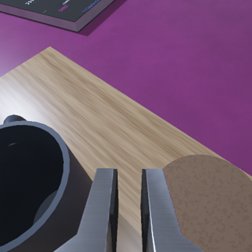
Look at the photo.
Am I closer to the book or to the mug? mug
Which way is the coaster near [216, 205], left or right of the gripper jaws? right
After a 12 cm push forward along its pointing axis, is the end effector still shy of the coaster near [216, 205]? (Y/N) N.
